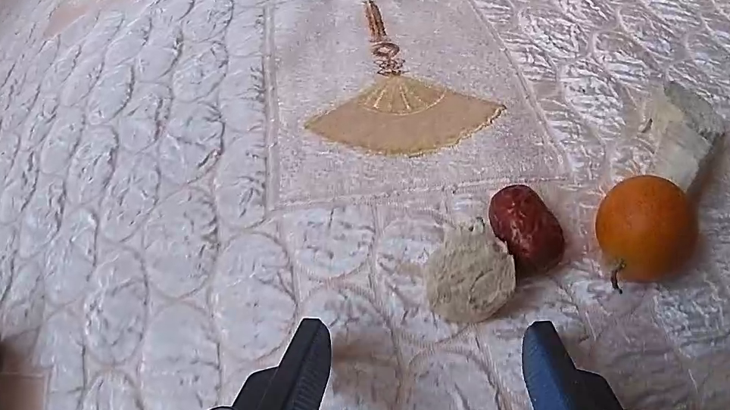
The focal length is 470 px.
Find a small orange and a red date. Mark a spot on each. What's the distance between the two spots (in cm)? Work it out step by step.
Small orange: pixel (647, 228), depth ≈ 11.8 cm
Red date: pixel (525, 224), depth ≈ 13.4 cm
Gap across the image ≈ 3.2 cm
Depth gap = 13.4 − 11.8 = 1.6 cm
Straight-line distance = √(gap across the image² + depth gap²) = √(3.2² + 1.6²) = 3.6 cm
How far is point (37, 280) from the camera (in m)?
0.141
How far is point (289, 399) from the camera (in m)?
0.087
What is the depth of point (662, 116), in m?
0.149
